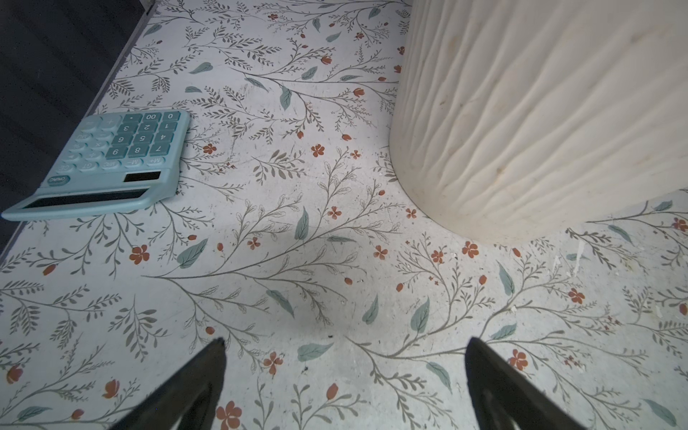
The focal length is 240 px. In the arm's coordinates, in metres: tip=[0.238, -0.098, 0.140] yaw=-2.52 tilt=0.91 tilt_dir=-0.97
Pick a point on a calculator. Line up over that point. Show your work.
Calculator: at (115, 167)
Going straight down, the gripper lands at: (338, 346)
Offset right in the picture ~ -0.225 m
Offset up in the picture ~ 0.154 m
Picture right, in the arm's axes = (cos(yaw), sin(yaw)) = (cos(-2.52), sin(-2.52)) = (-0.813, -0.582)
Picture up, in the arm's axes = (-sin(yaw), cos(yaw)) = (0.582, -0.813)
Move = offset right * picture right + offset up * picture up = -0.225 * (-0.813, -0.582) + 0.154 * (0.582, -0.813) = (0.273, 0.006) m
Goal = tip + move = (0.238, -0.098) + (0.273, 0.006) = (0.511, -0.092) m
Length of the move = sqrt(0.273**2 + 0.006**2) = 0.273 m
Lined up to begin with (within 0.02 m)? 0.273 >= 0.02, so no
